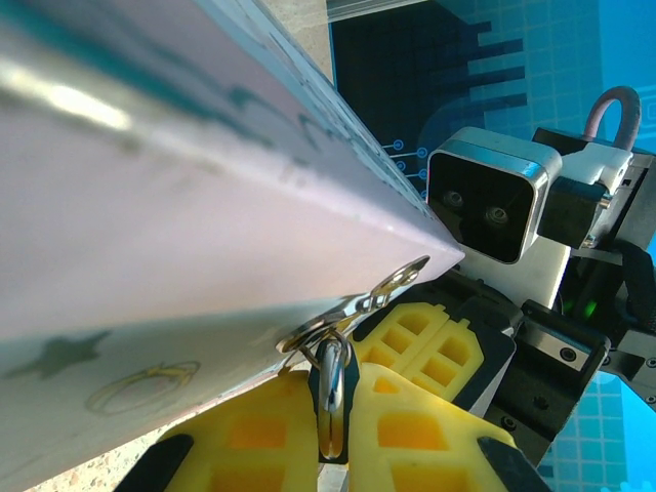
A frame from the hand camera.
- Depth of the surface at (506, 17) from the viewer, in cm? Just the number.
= 63.3
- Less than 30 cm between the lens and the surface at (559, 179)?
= Yes.
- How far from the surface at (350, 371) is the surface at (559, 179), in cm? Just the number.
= 10.7
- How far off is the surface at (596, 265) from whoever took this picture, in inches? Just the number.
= 8.8
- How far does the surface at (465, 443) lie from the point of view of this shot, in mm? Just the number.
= 60
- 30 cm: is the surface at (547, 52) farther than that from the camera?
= Yes.
